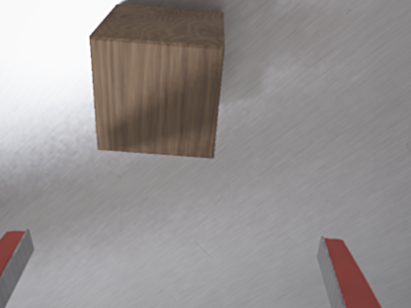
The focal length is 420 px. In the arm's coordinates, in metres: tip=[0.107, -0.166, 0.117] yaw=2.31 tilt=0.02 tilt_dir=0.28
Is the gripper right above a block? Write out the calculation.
Block: pixel (157, 80)
Going straight down, the gripper lands at: (191, 105)
Error right in the picture ≈ -0.009 m
Error up in the picture ≈ 0.034 m
Picture right, in the arm's axes = (cos(yaw), sin(yaw)) = (cos(2.31), sin(2.31)) = (-0.674, 0.739)
Picture up, in the arm's axes = (-sin(yaw), cos(yaw)) = (-0.739, -0.674)
Move = error right * picture right + error up * picture up = -0.009 * (-0.674, 0.739) + 0.034 * (-0.739, -0.674) = (-0.019, -0.030) m
Goal = tip + move = (0.107, -0.166) + (-0.019, -0.030) = (0.088, -0.196) m
Length of the move = sqrt((-0.019)^2 + (-0.030)^2) = 0.036 m
Lined up (within 0.02 m)? 0.036 >= 0.02, so no
